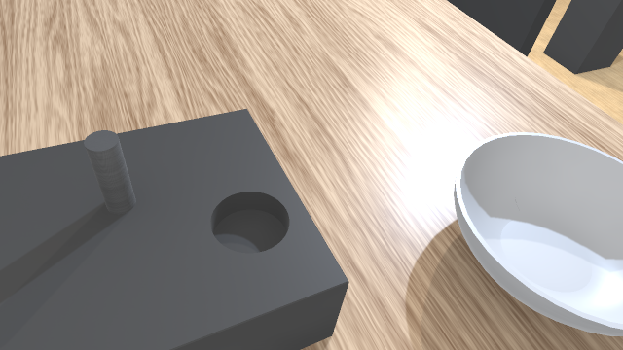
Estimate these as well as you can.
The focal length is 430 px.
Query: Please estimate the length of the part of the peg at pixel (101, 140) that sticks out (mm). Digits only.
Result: 41
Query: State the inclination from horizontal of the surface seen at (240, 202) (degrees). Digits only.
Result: 90
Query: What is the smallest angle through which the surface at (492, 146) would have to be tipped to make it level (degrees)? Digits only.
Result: 75
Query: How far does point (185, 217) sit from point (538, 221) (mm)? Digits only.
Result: 242
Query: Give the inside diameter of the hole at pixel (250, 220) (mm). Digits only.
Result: 39
